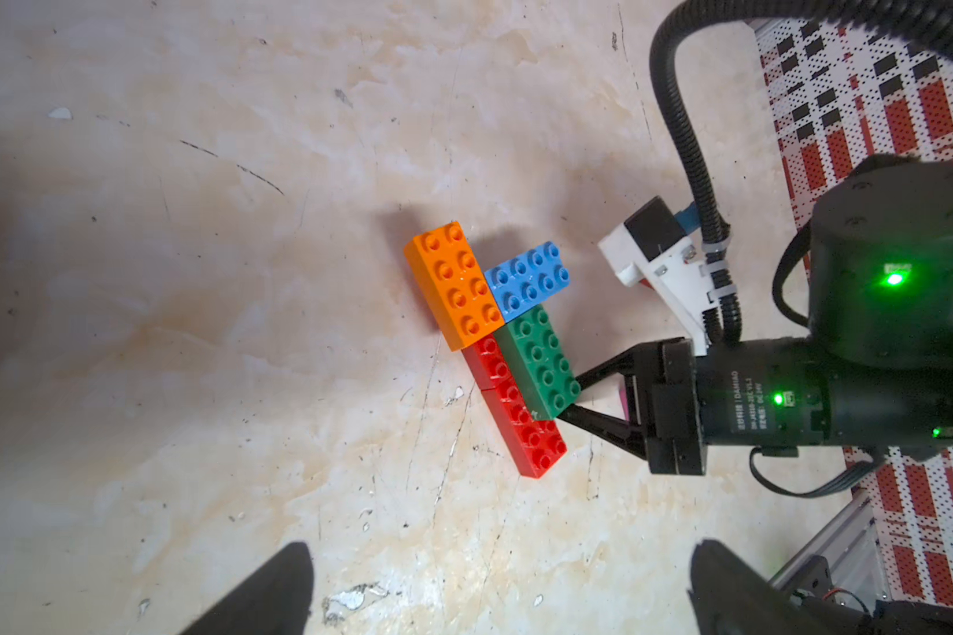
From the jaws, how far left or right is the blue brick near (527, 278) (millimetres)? Estimate: 17 millimetres to the right.
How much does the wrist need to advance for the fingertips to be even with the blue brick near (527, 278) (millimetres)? The blue brick near (527, 278) is 177 millimetres ahead.
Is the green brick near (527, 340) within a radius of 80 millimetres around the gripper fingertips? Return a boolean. false
